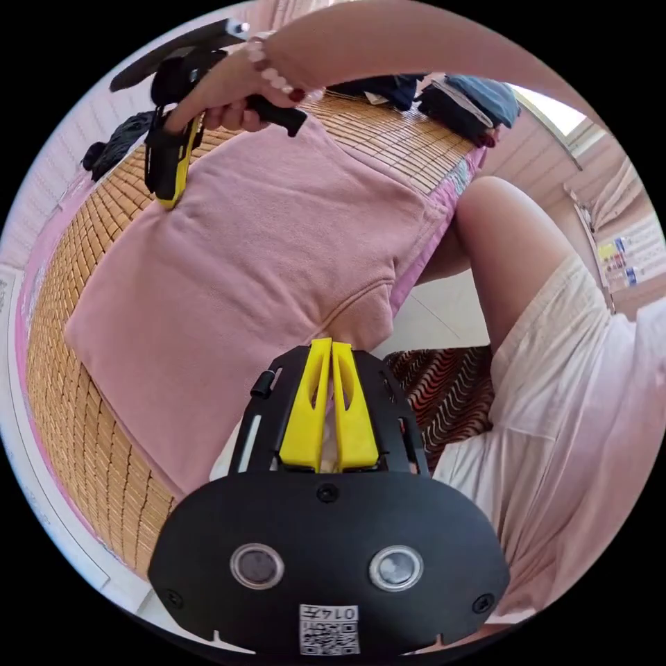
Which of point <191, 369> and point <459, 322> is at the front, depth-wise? point <191, 369>
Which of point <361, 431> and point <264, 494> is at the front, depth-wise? point <264, 494>
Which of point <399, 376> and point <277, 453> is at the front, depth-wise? point <277, 453>
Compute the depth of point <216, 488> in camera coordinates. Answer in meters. 0.043 m
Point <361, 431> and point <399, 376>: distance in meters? 0.464 m
